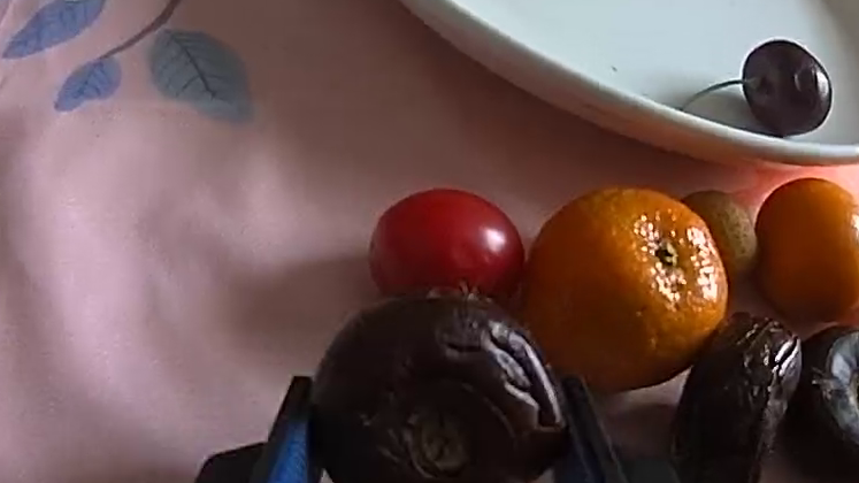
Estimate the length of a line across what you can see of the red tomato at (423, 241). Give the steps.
Actual span ~ 3.2 cm
Edges: (371, 240), (522, 245)
Span in the image = sqrt((522 - 371)**2 + (245 - 240)**2) = 151 px
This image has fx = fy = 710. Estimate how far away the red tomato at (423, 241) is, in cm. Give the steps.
Distance = focal length * actual span / span in the image = 710 * 3.2 / 151 = 15.0 cm
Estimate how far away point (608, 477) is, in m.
0.091
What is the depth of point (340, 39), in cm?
20.6
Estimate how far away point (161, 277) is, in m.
0.152
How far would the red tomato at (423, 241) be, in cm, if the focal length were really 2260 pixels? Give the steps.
Distance = focal length * actual span / span in the image = 2260 * 3.2 / 151 = 47.9 cm
